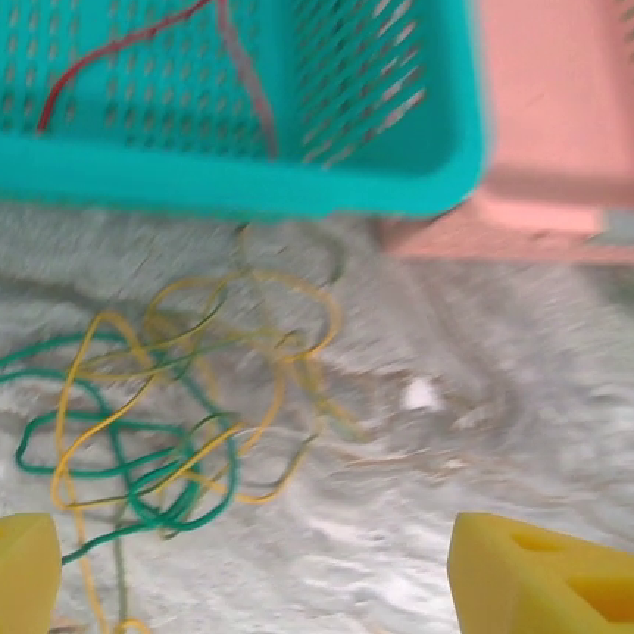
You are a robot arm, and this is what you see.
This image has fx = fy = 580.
In a list sorted by increasing x-coordinate, would an object exactly at the image centre come after or before the pink basket at x=596, y=56?
1: before 2: after
-> 1
Would the pink basket at x=596, y=56 sit on the right once the photo is rotated through 180 degrees?
1: no 2: yes
-> 1
